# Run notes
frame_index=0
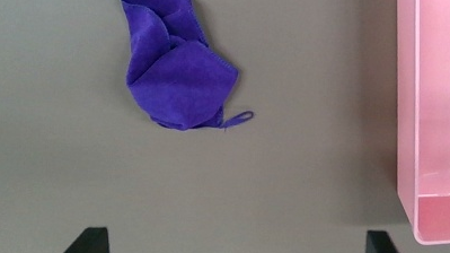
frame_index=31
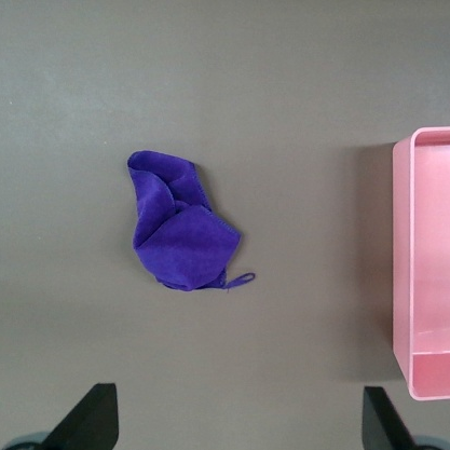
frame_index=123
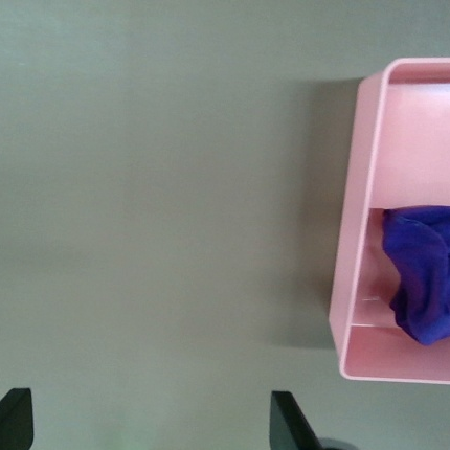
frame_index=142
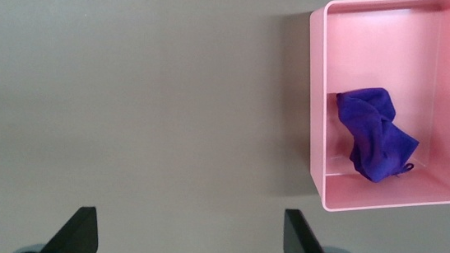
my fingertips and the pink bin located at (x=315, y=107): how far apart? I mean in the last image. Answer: roughly 16 inches
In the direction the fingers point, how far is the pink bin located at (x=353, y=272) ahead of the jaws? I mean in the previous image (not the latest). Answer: roughly 10 inches
